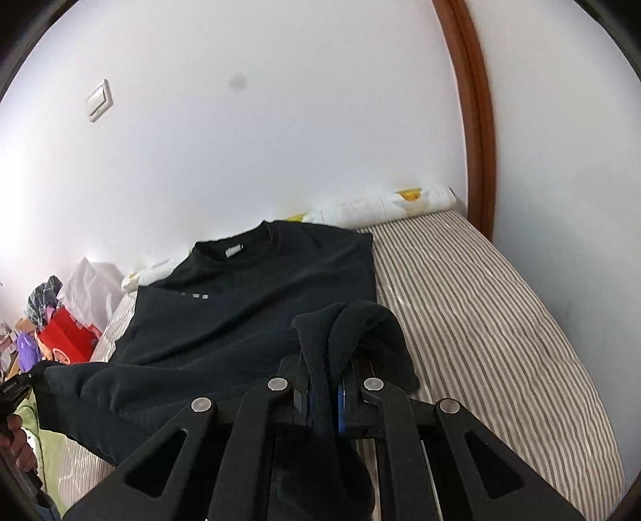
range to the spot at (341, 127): 42.5 cm
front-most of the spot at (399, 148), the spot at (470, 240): The spot at (470, 240)
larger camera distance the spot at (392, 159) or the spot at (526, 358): The spot at (392, 159)
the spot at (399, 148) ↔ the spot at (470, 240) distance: 23.6 cm
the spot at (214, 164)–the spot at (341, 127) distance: 28.0 cm
